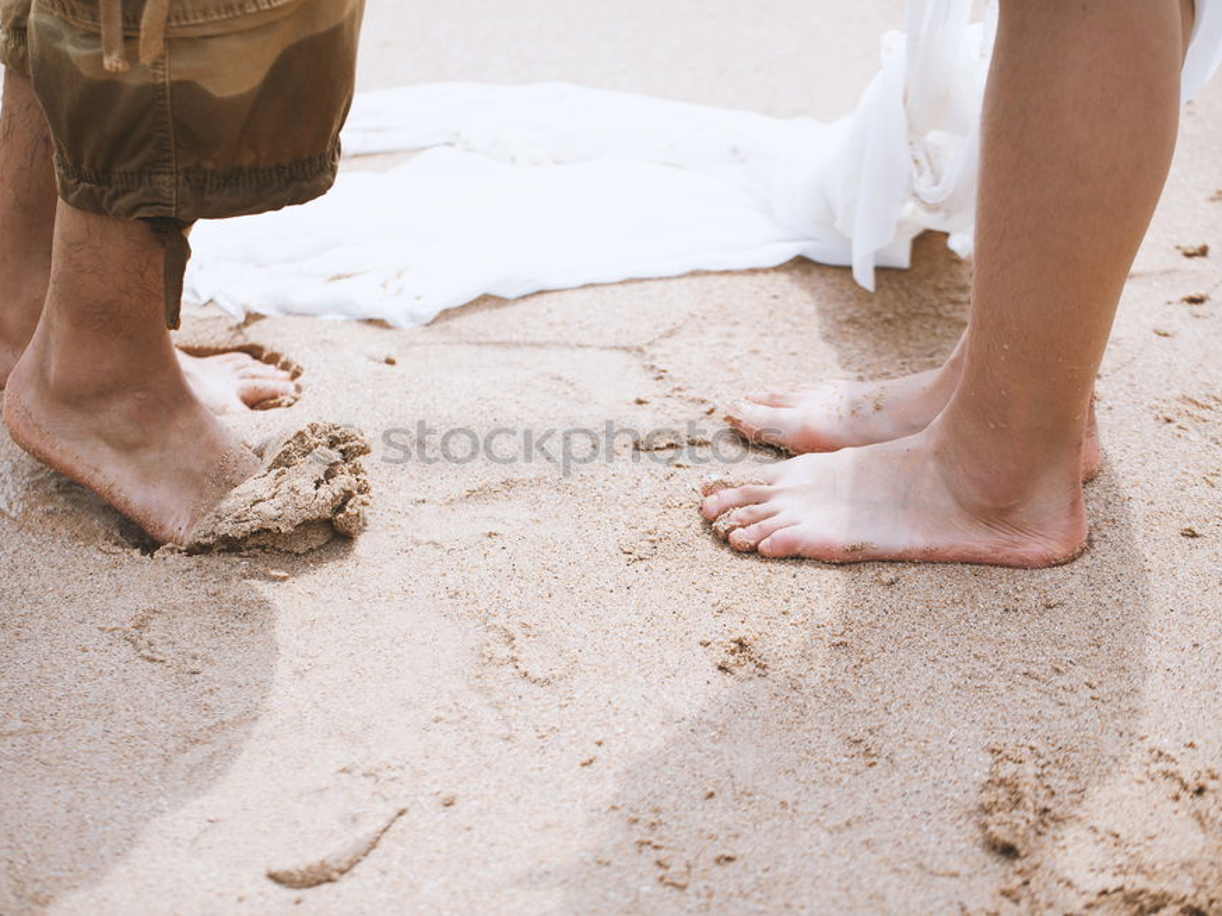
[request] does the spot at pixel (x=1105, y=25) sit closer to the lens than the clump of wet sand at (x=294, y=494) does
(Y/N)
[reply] Y.
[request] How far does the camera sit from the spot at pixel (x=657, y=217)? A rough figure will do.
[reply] Around 53 inches.
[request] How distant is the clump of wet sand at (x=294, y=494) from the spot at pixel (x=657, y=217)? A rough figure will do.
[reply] Around 21 inches.
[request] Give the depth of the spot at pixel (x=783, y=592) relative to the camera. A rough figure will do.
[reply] Around 37 inches.
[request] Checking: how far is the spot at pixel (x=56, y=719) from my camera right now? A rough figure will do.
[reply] Around 33 inches.
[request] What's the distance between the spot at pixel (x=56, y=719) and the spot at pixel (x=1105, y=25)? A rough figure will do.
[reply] Around 27 inches.
